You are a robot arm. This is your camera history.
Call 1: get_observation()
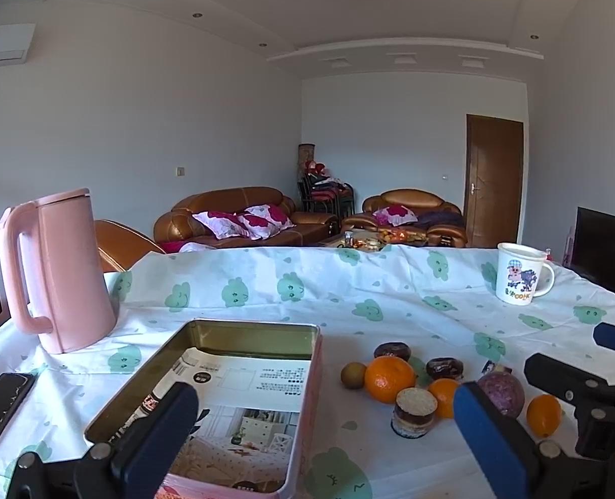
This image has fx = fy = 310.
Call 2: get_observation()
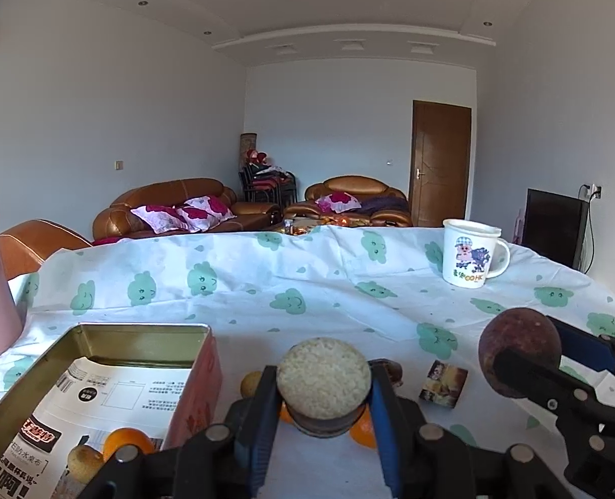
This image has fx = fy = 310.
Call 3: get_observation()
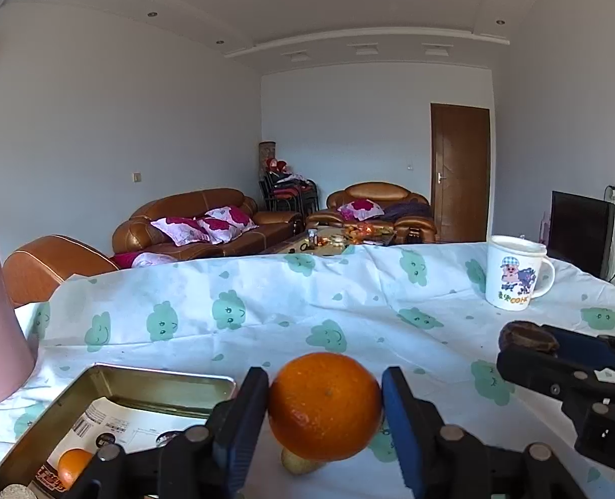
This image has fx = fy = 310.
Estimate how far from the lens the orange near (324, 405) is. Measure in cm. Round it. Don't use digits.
Ten centimetres
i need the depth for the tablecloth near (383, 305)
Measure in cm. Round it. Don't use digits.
Forty-two centimetres
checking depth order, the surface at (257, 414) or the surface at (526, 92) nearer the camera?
The surface at (257, 414)
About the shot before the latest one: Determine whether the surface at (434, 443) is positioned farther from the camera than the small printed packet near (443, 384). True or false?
False
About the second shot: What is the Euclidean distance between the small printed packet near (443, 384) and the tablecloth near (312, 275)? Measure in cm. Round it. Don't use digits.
Thirty centimetres
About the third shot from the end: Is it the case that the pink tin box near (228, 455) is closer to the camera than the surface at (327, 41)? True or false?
True
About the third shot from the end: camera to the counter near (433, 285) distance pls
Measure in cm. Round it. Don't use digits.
Fifty-three centimetres
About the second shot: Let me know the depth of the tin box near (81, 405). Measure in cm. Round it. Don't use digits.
Eighteen centimetres
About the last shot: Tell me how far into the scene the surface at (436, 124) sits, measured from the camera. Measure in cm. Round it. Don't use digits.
Three hundred ninety-three centimetres
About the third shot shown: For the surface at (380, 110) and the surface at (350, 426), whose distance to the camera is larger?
The surface at (380, 110)
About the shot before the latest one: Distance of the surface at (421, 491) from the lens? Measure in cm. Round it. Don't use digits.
Six centimetres
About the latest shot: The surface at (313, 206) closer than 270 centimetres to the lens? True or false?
False
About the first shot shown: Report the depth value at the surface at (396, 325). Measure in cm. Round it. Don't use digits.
Forty centimetres
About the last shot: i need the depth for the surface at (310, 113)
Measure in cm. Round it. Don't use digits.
Four hundred forty-eight centimetres
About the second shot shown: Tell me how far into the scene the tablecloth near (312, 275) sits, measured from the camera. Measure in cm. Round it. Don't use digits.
Forty-seven centimetres
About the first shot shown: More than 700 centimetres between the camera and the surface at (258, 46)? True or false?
False
